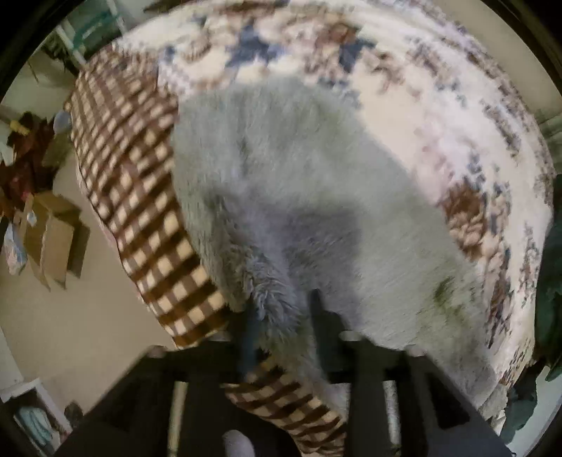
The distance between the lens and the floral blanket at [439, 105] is 0.263m.
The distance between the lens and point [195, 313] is 0.196m.
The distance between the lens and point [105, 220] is 0.194m.
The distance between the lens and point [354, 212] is 0.198m.
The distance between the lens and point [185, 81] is 0.221m.
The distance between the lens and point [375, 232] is 0.201m.
